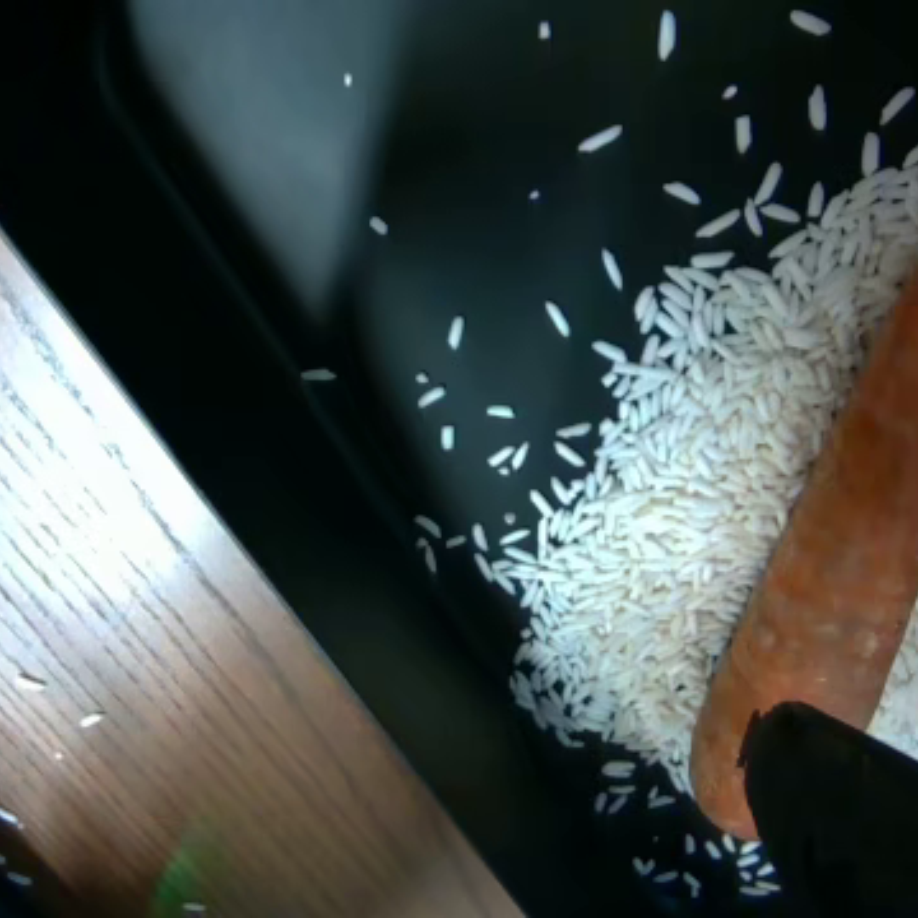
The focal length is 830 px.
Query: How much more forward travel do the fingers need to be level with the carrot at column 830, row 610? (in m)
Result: Looks like 0.049 metres.
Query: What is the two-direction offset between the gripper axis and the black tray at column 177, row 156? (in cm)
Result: It's 3.0 centimetres left and 5.6 centimetres up in the gripper's frame.
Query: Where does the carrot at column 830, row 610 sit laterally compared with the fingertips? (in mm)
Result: About 86 millimetres right, I think.
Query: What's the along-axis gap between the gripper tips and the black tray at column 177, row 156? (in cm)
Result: Estimated 8.5 centimetres.
